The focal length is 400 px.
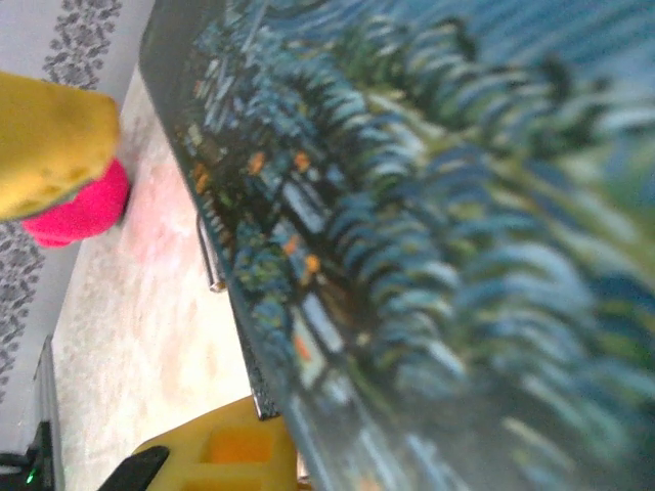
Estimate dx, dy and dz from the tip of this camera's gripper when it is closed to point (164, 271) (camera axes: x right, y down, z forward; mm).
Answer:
(-121, -19, 201)

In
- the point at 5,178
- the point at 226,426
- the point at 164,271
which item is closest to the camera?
the point at 226,426

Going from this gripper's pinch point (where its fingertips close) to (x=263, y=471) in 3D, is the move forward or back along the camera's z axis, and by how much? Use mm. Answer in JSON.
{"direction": "back", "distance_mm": 35}

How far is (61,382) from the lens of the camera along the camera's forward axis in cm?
49.8

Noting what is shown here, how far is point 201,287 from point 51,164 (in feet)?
0.368

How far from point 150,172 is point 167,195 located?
75 millimetres

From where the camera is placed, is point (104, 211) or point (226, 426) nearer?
point (226, 426)

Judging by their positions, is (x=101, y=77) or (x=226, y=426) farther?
(x=101, y=77)

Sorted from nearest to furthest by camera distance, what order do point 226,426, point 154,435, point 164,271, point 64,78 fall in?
point 226,426 < point 154,435 < point 164,271 < point 64,78

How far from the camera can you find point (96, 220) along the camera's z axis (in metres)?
0.407

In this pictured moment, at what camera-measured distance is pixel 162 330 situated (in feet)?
0.893

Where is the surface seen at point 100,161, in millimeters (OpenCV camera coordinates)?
(-88, -35, 155)

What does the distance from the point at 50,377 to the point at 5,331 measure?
6.56 inches

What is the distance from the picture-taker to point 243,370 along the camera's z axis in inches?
7.23

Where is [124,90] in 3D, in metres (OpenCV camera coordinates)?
(-0.332, -0.260, 0.651)

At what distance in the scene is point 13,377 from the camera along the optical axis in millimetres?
660

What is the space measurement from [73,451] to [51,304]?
0.371 metres

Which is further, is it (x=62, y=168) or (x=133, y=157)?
(x=133, y=157)

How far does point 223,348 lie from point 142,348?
12.7 cm

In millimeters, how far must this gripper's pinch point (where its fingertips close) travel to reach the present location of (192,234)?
202

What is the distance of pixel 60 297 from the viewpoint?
66.9cm

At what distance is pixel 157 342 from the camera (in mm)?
276

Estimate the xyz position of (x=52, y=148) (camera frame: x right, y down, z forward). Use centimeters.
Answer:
(-9.8, -3.6, 14.3)

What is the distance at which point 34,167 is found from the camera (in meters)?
0.141

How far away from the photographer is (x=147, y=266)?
328 mm

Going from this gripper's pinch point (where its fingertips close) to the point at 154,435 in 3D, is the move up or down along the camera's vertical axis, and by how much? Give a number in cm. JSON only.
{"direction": "down", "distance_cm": 7.9}
